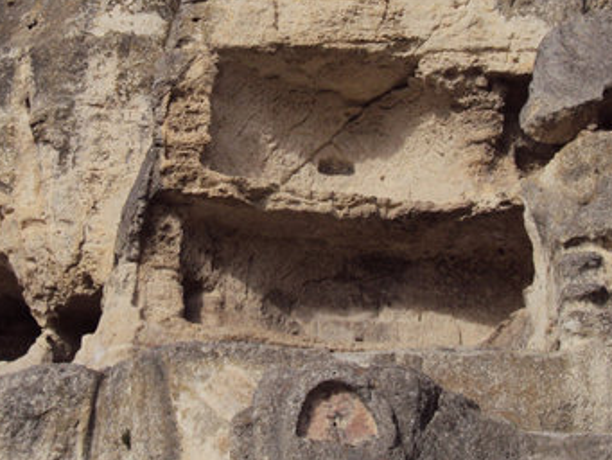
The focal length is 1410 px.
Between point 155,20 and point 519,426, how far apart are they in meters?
6.87

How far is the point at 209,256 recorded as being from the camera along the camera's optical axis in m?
14.0

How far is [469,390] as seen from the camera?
35.7 ft

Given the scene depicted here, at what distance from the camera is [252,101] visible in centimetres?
1429

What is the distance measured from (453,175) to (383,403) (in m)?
5.55

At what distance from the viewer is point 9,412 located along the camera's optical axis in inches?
446

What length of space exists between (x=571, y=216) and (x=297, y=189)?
10.6 feet

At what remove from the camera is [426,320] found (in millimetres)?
14590

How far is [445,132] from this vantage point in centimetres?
1441

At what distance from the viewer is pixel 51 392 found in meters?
11.4

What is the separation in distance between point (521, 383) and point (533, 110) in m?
3.02

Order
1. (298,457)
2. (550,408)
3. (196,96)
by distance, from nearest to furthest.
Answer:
(298,457) < (550,408) < (196,96)

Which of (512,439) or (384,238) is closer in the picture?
(512,439)

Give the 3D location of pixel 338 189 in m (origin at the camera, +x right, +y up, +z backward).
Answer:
(0.32, 0.41, -14.14)

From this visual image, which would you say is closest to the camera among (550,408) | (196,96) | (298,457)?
(298,457)

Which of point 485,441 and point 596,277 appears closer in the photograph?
point 485,441

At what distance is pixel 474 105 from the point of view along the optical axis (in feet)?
46.5

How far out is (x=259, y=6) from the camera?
1401cm

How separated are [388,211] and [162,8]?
358 centimetres

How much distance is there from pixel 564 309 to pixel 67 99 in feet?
20.5

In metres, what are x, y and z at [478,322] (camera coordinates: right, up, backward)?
(1.77, -0.95, -14.66)

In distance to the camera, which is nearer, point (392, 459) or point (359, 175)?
point (392, 459)

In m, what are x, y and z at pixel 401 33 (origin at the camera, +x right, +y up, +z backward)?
(0.95, 1.96, -14.02)
